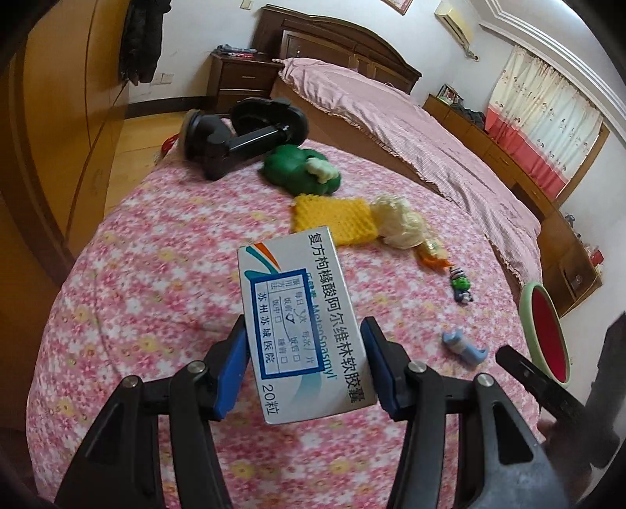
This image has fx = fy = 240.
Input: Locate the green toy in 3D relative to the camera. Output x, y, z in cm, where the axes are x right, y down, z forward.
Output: -0.9, -9.3, 24.8
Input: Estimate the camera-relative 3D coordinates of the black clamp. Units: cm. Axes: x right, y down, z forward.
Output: -8.0, -12.4, 22.4
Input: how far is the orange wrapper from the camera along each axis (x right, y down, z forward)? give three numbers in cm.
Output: 13.7, -0.4, 25.2
